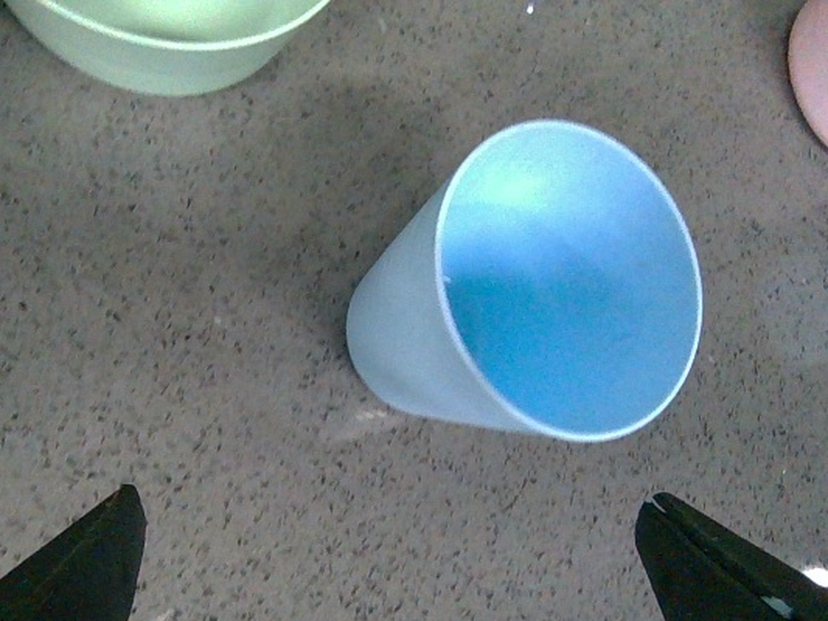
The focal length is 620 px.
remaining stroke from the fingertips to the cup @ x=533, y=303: 10.3 cm
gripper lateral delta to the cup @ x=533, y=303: right 5.5 cm
